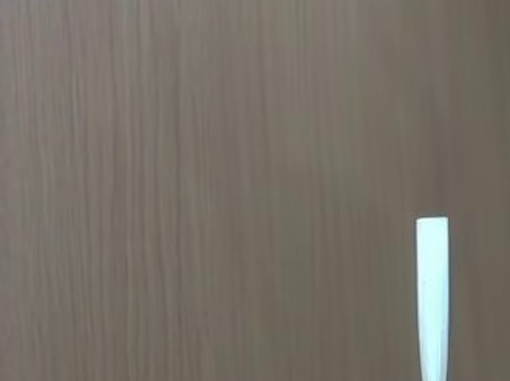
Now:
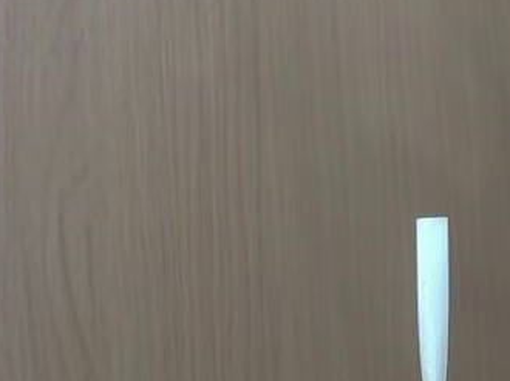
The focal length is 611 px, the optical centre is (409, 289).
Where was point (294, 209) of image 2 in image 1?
[216, 246]
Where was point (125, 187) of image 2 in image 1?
[31, 229]
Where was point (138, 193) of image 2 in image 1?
[45, 235]
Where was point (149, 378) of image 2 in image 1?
out of view
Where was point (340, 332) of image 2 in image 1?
[265, 370]
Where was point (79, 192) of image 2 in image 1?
out of view
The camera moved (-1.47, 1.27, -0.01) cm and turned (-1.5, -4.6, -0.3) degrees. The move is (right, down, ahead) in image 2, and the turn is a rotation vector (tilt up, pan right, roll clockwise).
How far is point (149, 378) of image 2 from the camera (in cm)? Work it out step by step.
Same point in image 1: out of view, so can't triangulate
Depth ≈ 28.0 cm
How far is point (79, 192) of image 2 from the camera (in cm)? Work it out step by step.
Same point in image 1: out of view, so can't triangulate
Depth ≈ 26.4 cm
